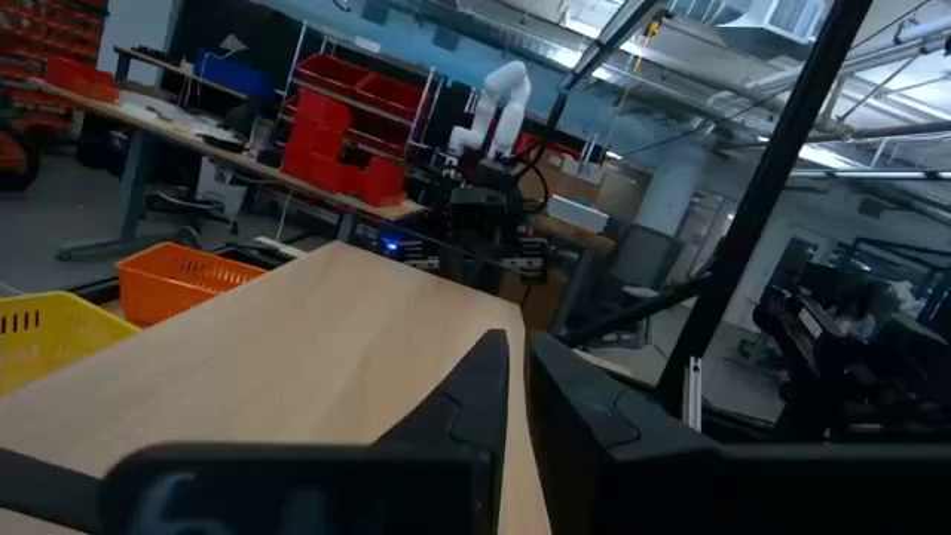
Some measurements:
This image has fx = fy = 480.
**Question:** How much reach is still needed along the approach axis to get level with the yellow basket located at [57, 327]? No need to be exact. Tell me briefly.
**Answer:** Around 24 cm to go.

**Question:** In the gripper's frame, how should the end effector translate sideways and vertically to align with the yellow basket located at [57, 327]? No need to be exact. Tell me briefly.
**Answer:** Go 34 cm left and 11 cm down.

